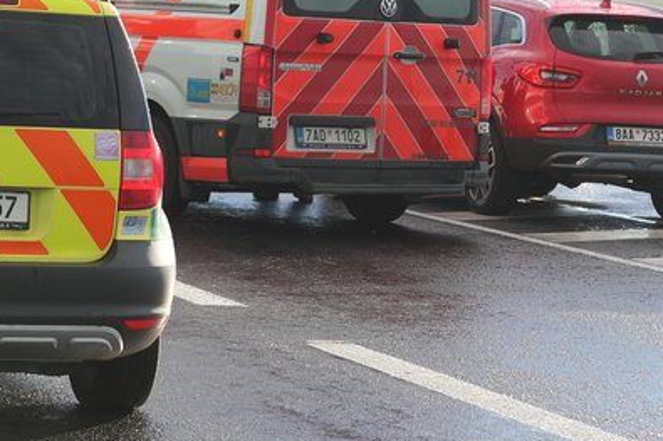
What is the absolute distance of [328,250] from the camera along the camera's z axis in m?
13.8

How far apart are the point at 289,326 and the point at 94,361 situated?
2586mm

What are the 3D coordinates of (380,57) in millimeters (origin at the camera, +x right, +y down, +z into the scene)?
(313, -1053, 14174)

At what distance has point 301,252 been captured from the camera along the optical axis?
1366 centimetres

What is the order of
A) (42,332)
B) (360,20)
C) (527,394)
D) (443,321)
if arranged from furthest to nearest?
1. (360,20)
2. (443,321)
3. (527,394)
4. (42,332)

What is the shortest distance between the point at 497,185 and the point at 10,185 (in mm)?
9177

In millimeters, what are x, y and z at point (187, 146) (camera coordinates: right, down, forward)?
(-932, -479, 14259)

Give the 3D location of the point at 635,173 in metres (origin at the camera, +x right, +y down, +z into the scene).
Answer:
(2.21, -0.34, 15.88)

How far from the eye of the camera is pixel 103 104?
7.67 metres

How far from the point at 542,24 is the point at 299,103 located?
114 inches

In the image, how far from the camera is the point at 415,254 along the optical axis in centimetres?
1380

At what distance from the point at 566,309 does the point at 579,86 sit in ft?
15.8

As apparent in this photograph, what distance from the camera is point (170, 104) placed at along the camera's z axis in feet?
47.3

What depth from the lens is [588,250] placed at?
14340 mm

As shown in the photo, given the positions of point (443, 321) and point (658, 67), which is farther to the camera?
point (658, 67)

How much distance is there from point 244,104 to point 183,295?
116 inches

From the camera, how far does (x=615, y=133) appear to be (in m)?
15.9

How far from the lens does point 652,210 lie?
58.0 feet

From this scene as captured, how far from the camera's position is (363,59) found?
14142 mm

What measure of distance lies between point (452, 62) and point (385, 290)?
9.62 feet

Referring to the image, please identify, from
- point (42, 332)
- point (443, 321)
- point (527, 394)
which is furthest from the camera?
point (443, 321)

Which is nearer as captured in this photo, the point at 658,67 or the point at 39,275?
the point at 39,275

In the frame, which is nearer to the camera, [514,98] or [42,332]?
[42,332]
